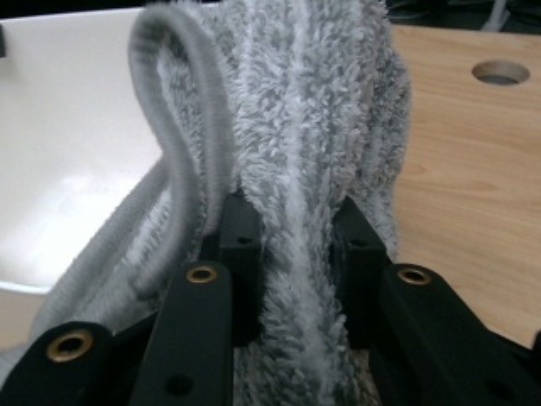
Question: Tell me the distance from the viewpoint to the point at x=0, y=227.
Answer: approximately 29.5 centimeters

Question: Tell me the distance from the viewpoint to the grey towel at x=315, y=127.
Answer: approximately 9.5 centimeters

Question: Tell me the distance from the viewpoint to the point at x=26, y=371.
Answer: approximately 5.1 centimeters

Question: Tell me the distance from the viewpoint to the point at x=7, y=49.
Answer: approximately 26.0 centimeters

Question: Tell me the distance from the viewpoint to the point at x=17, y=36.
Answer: approximately 25.3 centimeters

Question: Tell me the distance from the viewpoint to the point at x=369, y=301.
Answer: approximately 8.0 centimeters

